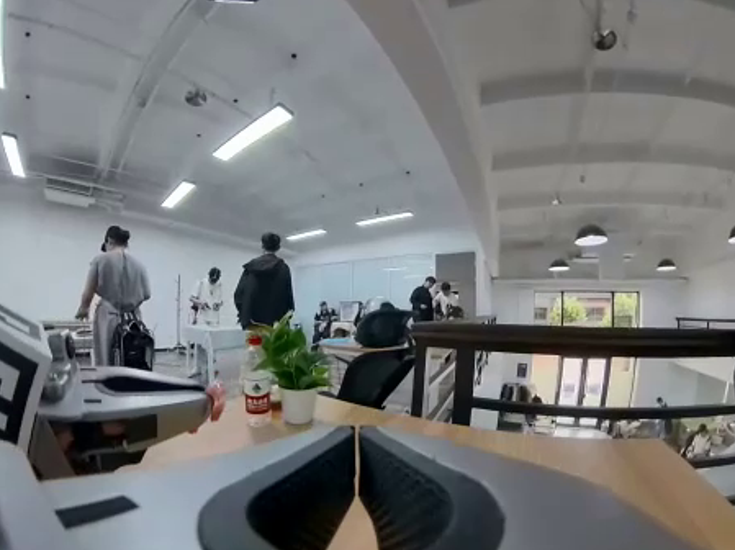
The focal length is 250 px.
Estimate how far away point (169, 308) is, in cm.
482.2
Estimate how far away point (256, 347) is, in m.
0.577
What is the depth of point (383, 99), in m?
2.602
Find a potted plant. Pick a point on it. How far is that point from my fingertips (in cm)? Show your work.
Where the fingertips would meet: pixel (340, 422), depth: about 10.7 cm
Potted plant: pixel (302, 372), depth: about 59.8 cm
Ahead = object depth - fingertip depth = 59.8 - 10.7 = 49.1 cm
Right of the fingertips: about -12.7 cm
Down from the fingertips: about 11.3 cm
Total distance = sqrt(ahead^2 + right^2 + down^2) = sqrt(49.1^2 + (-12.7)^2 + 11.3^2) = 52.0 cm
